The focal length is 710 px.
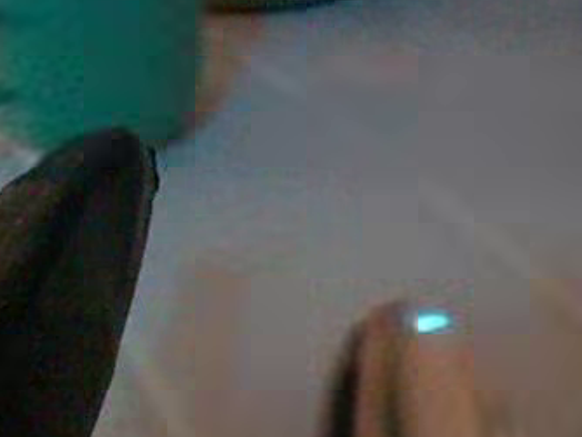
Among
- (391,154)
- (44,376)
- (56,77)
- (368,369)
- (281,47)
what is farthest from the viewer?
(281,47)

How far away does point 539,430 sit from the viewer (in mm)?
142

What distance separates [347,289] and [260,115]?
3.42 inches

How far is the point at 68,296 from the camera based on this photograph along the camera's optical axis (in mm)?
73

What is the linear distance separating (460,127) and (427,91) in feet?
0.088

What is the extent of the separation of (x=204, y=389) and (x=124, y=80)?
92mm

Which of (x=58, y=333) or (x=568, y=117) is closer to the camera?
(x=58, y=333)

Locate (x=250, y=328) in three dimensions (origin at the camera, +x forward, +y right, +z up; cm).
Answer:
(15.8, -0.9, -2.3)

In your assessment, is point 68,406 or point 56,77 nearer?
point 68,406

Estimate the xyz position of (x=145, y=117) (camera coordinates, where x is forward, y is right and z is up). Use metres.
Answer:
(0.205, -0.043, 0.030)

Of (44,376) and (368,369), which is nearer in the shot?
(44,376)

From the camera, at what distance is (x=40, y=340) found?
69 millimetres

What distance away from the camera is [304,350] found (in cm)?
15.3

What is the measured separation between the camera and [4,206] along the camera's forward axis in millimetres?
75

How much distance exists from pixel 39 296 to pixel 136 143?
0.107ft

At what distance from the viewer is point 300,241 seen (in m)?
0.183

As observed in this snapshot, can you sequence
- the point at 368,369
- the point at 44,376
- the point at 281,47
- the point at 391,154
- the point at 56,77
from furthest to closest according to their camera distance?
1. the point at 281,47
2. the point at 391,154
3. the point at 56,77
4. the point at 368,369
5. the point at 44,376

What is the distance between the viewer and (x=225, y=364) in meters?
0.150

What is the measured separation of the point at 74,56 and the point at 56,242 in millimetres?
126

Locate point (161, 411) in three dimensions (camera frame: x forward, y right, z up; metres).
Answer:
(0.141, -0.025, -0.036)

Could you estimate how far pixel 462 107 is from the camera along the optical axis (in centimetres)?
24.9

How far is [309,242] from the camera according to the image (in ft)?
0.600

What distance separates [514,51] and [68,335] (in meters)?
0.263
